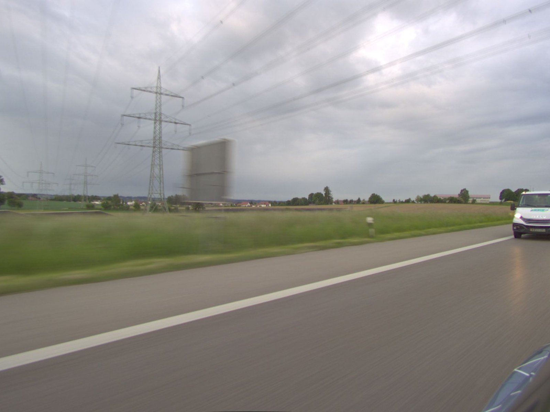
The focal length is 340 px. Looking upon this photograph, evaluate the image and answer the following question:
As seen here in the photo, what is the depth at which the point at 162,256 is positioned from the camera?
376 inches

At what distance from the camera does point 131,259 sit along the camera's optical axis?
910 cm

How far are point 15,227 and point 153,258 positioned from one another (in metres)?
3.65

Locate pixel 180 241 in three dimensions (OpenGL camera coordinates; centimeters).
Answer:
(-285, -104, -1009)

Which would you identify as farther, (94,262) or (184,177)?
(184,177)

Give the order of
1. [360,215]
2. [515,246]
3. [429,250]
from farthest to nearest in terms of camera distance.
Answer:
[360,215]
[515,246]
[429,250]

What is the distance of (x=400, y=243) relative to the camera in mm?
13463

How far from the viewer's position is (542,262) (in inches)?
373

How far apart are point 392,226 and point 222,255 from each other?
13149 millimetres

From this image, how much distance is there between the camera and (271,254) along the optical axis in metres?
10.0

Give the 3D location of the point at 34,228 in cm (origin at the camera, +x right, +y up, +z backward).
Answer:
(-750, -67, -1015)

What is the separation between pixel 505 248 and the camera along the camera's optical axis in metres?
12.3

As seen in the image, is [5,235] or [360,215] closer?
[5,235]

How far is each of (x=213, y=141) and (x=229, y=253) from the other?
12.6 feet

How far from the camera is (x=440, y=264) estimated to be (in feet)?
29.0

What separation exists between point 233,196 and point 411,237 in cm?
973

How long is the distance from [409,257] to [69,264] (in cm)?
908

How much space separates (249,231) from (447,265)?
6666 millimetres

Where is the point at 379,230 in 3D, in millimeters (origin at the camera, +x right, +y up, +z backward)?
(5560, -1248, -18758)

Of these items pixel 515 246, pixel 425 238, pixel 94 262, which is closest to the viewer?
pixel 94 262

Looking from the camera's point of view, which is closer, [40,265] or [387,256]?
[40,265]

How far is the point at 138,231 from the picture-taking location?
10.7m

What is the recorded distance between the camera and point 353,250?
37.8 ft
